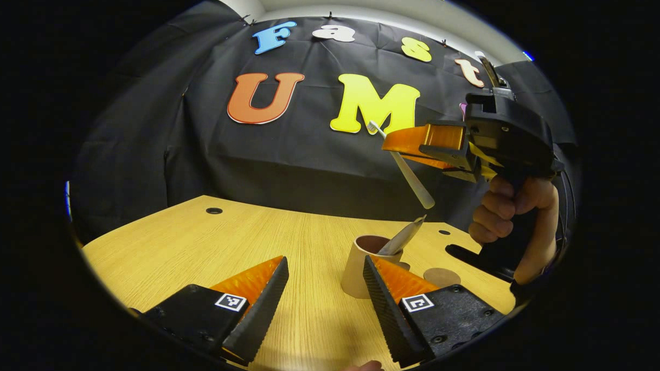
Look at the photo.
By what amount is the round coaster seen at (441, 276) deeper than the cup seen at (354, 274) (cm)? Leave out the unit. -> 5
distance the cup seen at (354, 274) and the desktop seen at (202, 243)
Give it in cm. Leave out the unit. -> 28
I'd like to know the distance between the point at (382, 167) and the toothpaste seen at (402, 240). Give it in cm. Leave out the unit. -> 44
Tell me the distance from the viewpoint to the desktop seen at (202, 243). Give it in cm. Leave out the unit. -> 24
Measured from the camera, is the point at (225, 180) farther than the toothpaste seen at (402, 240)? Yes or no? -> yes
